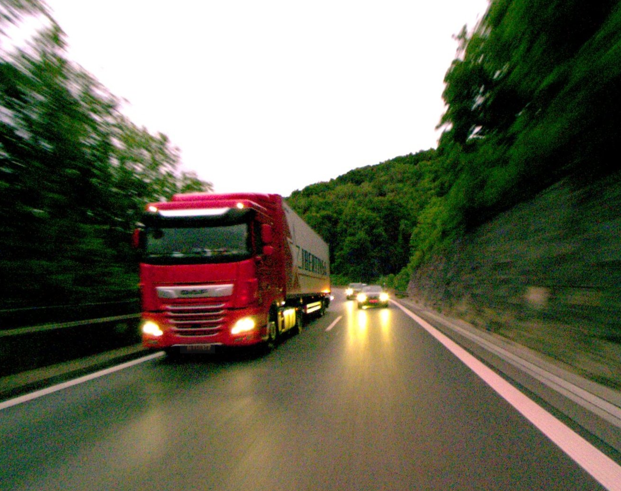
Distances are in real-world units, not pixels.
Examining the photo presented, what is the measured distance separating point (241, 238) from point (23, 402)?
535 centimetres

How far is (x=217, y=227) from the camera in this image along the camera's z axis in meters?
9.27

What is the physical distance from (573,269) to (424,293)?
67.1ft

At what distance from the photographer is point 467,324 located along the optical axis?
44.8ft

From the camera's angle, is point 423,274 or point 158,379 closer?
point 158,379

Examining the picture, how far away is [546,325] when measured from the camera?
7.61 meters

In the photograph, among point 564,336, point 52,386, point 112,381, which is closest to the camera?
point 564,336

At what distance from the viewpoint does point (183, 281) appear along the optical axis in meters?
9.22

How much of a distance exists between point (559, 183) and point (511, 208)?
133 inches

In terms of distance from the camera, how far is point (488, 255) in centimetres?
1406

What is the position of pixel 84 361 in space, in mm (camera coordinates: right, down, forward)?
(-4657, 2480, 9715)

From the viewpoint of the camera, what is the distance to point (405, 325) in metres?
15.2

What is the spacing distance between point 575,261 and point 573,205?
162 centimetres

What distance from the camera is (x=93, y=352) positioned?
10007mm

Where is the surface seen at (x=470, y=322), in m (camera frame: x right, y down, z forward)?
(5.31, 2.51, 13.38)

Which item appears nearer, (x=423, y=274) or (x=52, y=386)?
(x=52, y=386)

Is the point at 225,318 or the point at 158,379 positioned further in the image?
the point at 225,318

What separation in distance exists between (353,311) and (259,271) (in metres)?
15.7

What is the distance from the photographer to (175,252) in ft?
35.7

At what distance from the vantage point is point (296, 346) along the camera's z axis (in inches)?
458

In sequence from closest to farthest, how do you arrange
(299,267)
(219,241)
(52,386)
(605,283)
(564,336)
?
1. (605,283)
2. (564,336)
3. (52,386)
4. (219,241)
5. (299,267)

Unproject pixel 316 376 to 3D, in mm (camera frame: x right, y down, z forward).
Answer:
(141, 2362, 7630)

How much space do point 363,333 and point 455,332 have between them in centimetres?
290
